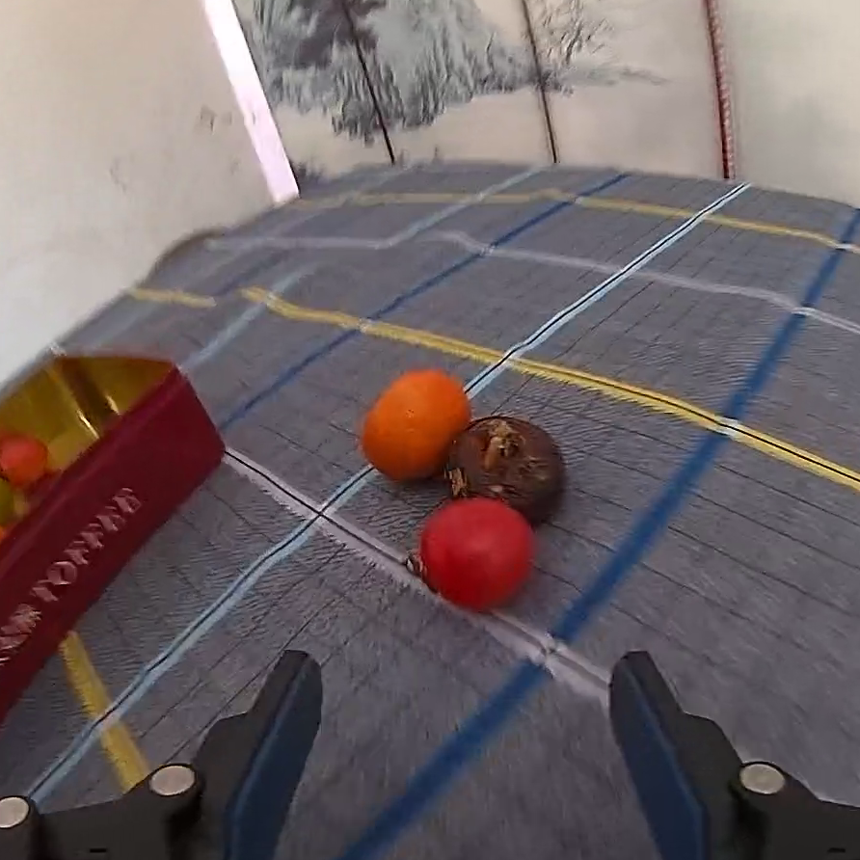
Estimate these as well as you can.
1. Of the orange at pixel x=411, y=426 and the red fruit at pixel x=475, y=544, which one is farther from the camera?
the orange
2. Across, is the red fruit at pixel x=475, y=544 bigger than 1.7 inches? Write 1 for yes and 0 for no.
0
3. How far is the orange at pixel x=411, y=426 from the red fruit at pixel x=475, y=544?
5.5 centimeters
